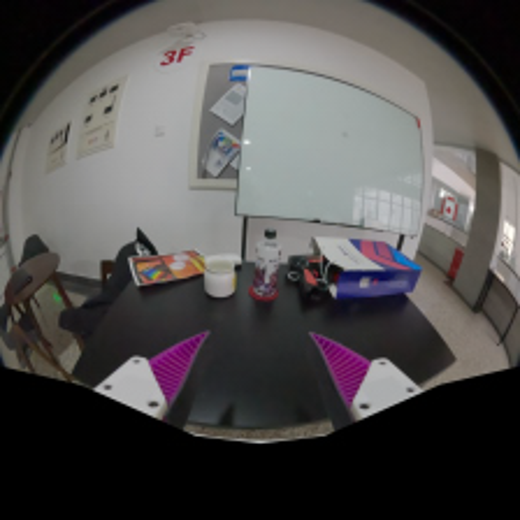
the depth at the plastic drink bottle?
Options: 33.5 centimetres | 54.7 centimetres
54.7 centimetres

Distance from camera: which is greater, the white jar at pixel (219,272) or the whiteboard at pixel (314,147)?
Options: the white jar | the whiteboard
the whiteboard

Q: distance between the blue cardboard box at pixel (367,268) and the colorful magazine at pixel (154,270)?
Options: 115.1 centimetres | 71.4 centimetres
71.4 centimetres

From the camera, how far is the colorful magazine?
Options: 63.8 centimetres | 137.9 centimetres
63.8 centimetres

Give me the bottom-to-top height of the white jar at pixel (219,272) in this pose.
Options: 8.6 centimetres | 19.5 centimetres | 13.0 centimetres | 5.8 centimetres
8.6 centimetres

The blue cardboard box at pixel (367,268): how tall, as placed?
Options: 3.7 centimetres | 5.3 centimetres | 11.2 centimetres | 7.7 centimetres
11.2 centimetres

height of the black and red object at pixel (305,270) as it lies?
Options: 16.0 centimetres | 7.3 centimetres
7.3 centimetres

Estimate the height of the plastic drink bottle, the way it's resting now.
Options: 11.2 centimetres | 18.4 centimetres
18.4 centimetres

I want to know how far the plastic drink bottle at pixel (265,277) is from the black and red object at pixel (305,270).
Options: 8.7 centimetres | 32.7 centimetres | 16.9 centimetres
16.9 centimetres

